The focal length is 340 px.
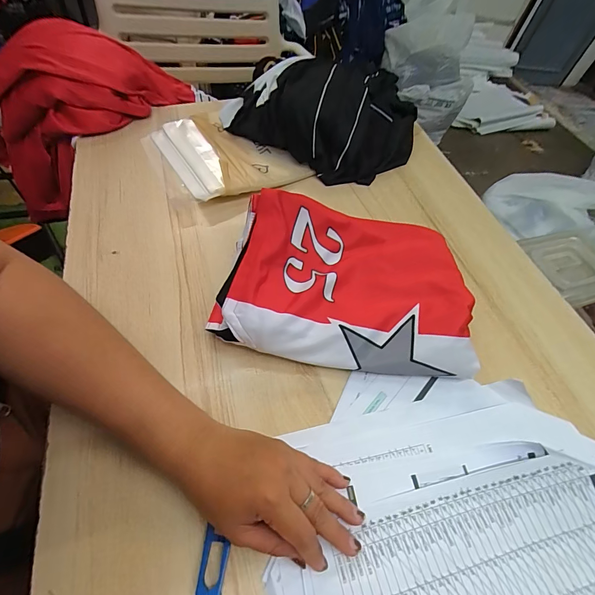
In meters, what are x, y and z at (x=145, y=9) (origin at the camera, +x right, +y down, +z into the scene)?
(-0.355, -0.671, 0.789)

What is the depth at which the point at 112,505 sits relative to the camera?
281 mm

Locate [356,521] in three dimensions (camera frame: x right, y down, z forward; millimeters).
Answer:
(48, 184, 278)

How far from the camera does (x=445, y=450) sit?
0.317 m

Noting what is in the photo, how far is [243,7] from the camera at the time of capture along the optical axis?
2.863 ft

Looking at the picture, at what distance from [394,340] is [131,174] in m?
0.455

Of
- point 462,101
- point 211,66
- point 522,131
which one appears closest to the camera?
point 211,66

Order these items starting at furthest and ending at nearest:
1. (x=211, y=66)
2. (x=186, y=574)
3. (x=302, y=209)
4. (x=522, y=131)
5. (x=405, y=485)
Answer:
(x=522, y=131) > (x=211, y=66) > (x=302, y=209) > (x=405, y=485) > (x=186, y=574)

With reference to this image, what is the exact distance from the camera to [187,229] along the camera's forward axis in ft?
1.524

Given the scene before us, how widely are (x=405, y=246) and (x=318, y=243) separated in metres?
0.107

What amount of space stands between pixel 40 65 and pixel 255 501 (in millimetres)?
684

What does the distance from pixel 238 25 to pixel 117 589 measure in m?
1.116

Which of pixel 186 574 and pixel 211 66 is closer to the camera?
pixel 186 574

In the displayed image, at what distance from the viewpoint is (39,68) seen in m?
0.526

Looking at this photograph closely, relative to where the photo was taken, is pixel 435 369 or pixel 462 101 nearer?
pixel 435 369

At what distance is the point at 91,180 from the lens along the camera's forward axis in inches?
20.01

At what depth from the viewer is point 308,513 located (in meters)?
0.254

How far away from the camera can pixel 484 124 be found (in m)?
2.078

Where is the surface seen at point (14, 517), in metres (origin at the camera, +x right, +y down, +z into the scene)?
(-0.266, 0.206, 0.317)

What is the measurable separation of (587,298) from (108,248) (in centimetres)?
114.6

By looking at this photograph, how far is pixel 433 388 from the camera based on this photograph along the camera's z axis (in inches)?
13.99

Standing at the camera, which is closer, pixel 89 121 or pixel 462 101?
pixel 89 121

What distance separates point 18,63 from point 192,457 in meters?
0.662
